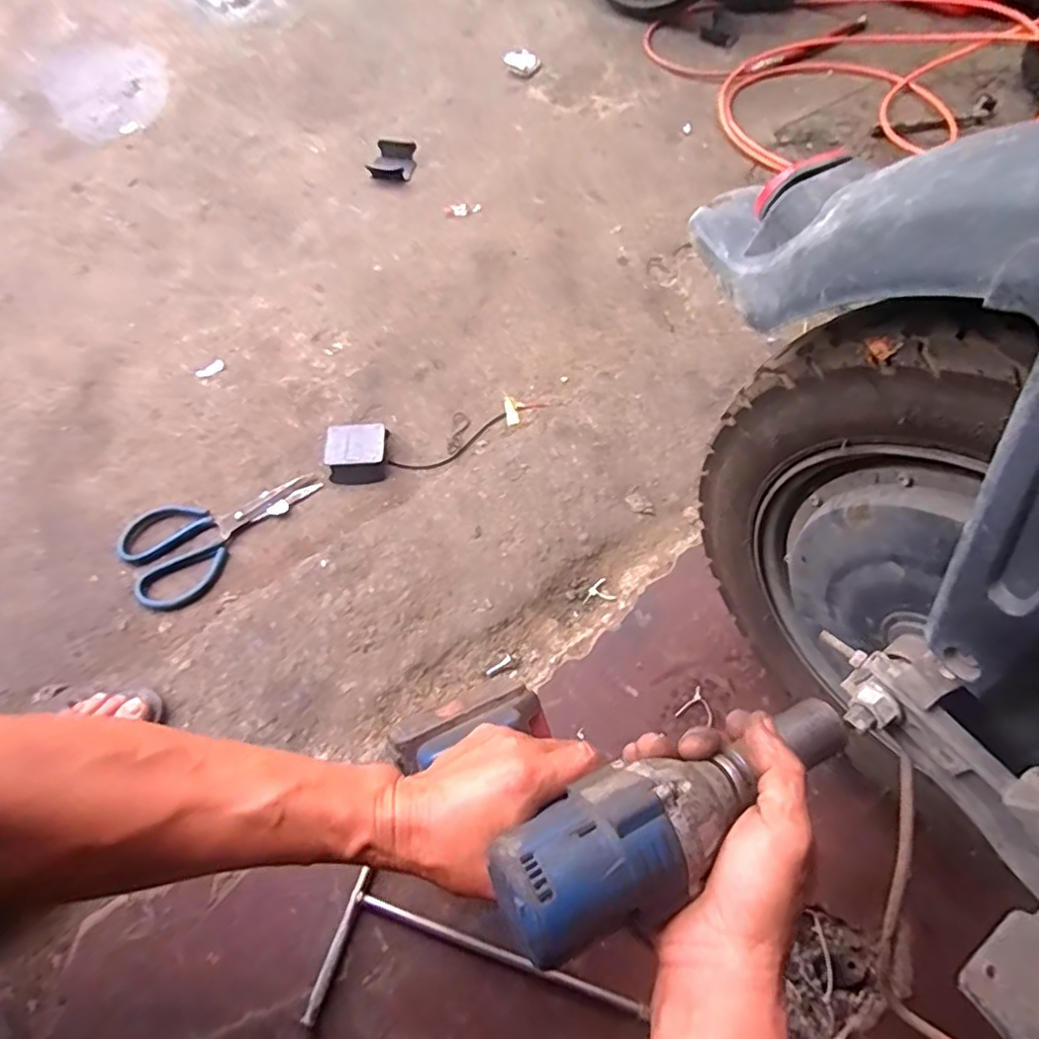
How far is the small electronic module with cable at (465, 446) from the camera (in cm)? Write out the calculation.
Endpoints: (398, 468), (537, 402)
Real size ≈ 18.7 cm
Size in the image = √((537 − 398)² + (468 − 402)²) = 154 px
Focal length ≈ 630 px
Depth = focal length × real size ÷ size in the image = 630 × 18.7 ÷ 154 = 76.5 cm
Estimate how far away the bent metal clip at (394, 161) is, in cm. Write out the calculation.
Endpoints: (366, 164), (416, 164)
Real size ≈ 8.1 cm
Size in the image = 416 − 366 = 50 px
Depth = focal length × real size ÷ size in the image = 630 × 8.1 ÷ 50 = 102.1 cm
